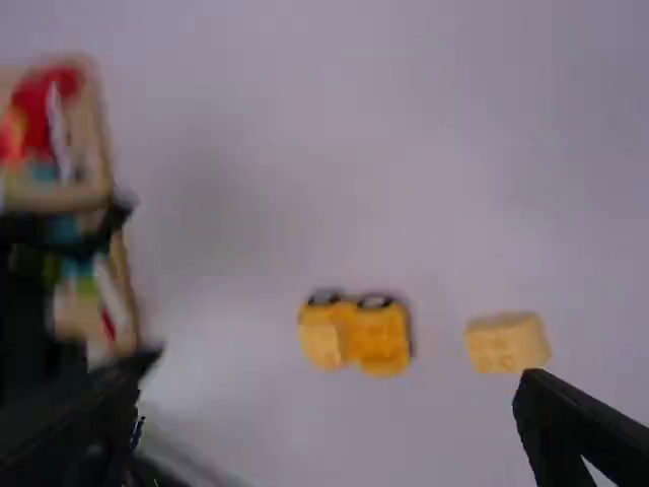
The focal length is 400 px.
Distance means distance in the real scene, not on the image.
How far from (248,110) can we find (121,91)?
174 mm

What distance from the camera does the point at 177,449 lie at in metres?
0.553

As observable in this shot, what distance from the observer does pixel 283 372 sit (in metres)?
0.407

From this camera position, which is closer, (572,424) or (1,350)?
(572,424)

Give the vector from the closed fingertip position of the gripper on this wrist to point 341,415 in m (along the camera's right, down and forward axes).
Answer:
(0.014, 0.126, 0.287)

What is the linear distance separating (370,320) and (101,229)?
19.7 centimetres

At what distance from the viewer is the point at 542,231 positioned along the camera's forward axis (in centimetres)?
25.4

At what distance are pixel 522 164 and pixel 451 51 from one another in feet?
0.281

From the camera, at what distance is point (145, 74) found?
1.291 ft

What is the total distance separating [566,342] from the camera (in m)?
0.264

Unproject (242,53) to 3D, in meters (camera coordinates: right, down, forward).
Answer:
(-0.070, -0.163, 0.332)

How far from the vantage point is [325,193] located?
32.7 centimetres

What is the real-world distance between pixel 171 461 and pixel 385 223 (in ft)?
1.543

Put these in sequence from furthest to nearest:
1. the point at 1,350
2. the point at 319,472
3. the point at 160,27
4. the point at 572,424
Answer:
the point at 319,472 > the point at 160,27 > the point at 1,350 > the point at 572,424

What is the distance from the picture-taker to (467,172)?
0.267 m

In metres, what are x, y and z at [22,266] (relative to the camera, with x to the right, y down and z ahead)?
(-0.186, 0.011, 0.241)

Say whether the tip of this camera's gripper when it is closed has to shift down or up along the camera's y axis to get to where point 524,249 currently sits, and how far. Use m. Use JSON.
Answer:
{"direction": "up", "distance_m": 0.034}

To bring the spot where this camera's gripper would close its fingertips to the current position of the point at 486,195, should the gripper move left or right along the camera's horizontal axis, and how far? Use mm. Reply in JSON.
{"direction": "right", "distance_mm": 107}

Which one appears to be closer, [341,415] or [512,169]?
[512,169]

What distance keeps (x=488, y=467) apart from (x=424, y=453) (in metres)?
0.053

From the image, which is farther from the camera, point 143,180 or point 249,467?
point 249,467

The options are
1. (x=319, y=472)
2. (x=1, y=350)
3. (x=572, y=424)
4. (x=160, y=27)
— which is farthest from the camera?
(x=319, y=472)

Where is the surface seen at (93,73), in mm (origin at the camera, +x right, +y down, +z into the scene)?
(-255, -192, 432)

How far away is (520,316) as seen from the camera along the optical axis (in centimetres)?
27.5

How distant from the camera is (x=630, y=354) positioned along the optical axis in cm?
24.7

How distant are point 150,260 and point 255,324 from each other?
0.160 metres

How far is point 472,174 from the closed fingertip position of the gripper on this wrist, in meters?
0.215
